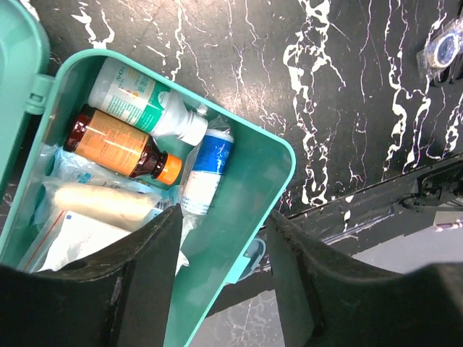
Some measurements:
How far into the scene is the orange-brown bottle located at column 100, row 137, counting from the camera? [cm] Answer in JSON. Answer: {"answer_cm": 23.0}
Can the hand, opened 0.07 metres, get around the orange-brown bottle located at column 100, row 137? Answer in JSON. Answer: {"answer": true}
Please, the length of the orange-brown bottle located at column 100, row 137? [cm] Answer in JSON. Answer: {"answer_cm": 9.7}
